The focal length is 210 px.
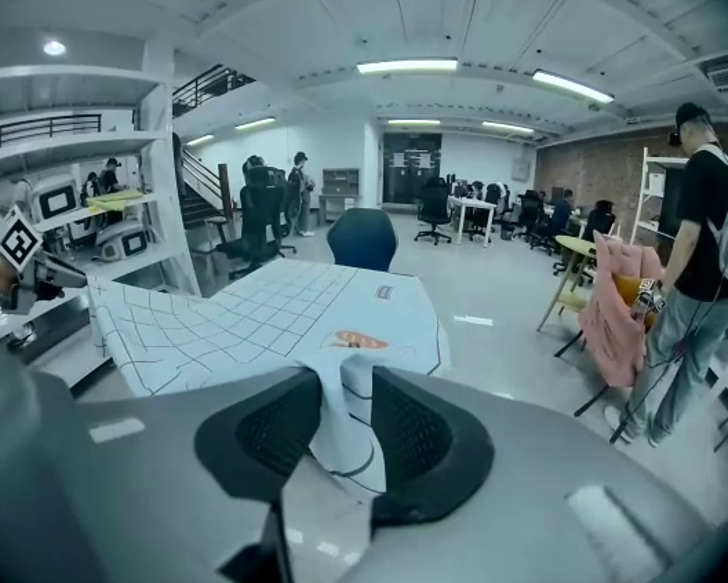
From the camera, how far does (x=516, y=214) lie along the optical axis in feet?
12.939

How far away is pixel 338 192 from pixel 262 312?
432.5 cm

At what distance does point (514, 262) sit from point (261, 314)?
365.7 cm

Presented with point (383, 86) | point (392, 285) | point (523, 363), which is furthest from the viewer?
point (383, 86)

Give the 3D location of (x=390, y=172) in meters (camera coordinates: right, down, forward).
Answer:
(0.696, -2.882, 4.582)

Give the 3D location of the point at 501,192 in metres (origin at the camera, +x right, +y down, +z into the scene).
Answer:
(2.765, -1.882, 3.455)

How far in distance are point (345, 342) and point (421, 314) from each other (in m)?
0.224

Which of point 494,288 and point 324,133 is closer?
point 494,288

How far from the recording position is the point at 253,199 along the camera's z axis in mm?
1405

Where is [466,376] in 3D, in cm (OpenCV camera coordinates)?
(69.1, 58.7, 131.5)

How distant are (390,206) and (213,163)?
17.045 feet

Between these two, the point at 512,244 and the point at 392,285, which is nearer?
the point at 392,285

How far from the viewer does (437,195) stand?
3280 millimetres

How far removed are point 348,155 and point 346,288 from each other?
425.8 centimetres

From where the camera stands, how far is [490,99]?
2.659 meters

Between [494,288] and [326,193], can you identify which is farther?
[326,193]

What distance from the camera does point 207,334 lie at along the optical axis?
443mm

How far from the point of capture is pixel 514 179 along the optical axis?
13.229 ft

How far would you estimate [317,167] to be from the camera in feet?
13.289

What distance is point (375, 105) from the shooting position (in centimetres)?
347.1

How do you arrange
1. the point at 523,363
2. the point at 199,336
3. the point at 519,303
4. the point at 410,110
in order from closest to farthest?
the point at 199,336 → the point at 523,363 → the point at 519,303 → the point at 410,110

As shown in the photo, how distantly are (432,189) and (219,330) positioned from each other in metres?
3.745

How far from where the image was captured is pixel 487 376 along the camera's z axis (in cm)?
130.4
